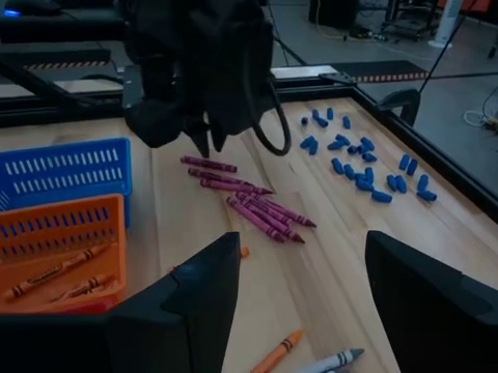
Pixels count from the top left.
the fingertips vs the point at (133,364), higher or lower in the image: higher
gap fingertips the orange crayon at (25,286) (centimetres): 29.8
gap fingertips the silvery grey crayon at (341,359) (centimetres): 19.9
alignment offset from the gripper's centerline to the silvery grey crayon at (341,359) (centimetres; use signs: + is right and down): (4.5, 16.4)
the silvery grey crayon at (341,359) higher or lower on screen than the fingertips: lower
